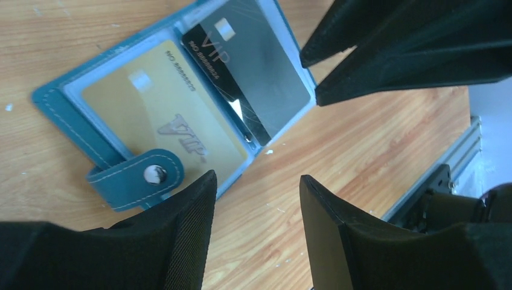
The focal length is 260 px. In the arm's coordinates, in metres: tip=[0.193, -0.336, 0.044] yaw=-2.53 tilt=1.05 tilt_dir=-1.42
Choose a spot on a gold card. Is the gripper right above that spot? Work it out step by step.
Gold card: at (150, 99)
Where the gripper would land: (235, 176)
Error right in the image ≈ -0.055 m
Error up in the image ≈ 0.042 m
Image right, in the arm's axes = (cos(yaw), sin(yaw)) = (cos(-2.53), sin(-2.53)) = (-0.819, -0.574)
Image up, in the arm's axes = (-sin(yaw), cos(yaw)) = (0.574, -0.819)
Move = error right × image right + error up × image up = -0.055 × (-0.819, -0.574) + 0.042 × (0.574, -0.819) = (0.069, -0.003) m
Target = tip + move = (0.193, -0.336) + (0.069, -0.003) = (0.262, -0.339) m
Length of the move = √(0.069² + (-0.003)²) = 0.069 m
Lined up (within 0.02 m)? 0.069 ≥ 0.02, so no
